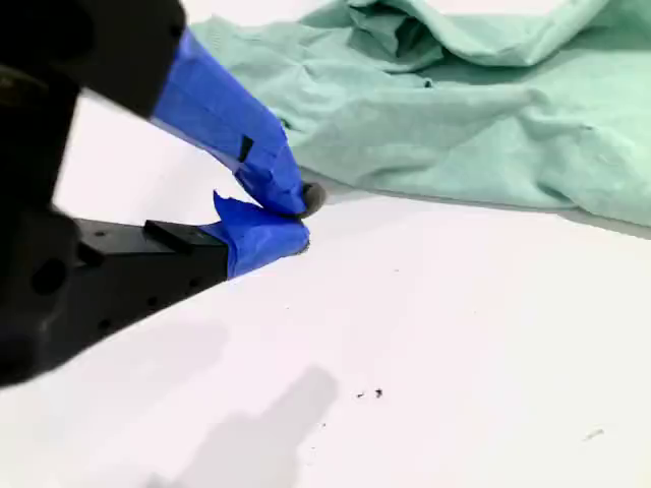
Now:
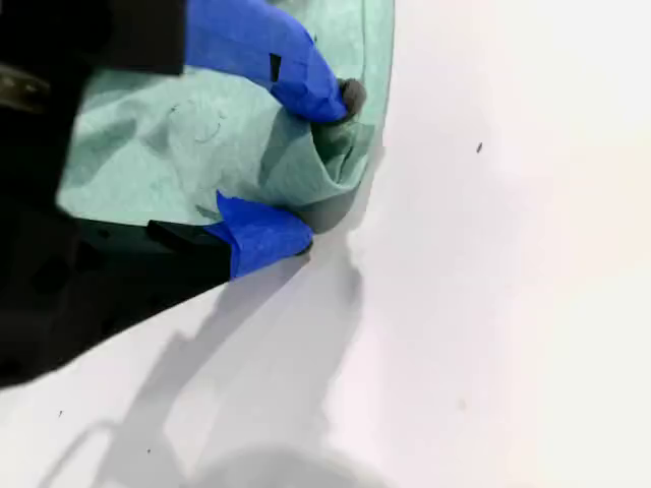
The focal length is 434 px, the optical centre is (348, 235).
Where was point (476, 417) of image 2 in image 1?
out of view
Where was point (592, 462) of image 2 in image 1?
out of view
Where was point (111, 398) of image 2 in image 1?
[352, 262]
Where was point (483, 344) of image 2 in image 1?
out of view
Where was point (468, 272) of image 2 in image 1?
out of view
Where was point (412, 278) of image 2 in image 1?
out of view
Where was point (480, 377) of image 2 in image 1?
out of view
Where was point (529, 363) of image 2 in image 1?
out of view
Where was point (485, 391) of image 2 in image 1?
out of view
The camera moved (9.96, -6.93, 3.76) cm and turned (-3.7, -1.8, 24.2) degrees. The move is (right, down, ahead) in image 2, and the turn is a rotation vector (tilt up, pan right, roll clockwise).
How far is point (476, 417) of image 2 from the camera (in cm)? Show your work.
Match in image 1: out of view, so can't triangulate
Estimated depth ≈ 11.0 cm
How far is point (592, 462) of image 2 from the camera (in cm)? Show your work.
Match in image 1: out of view, so can't triangulate
Estimated depth ≈ 9.9 cm
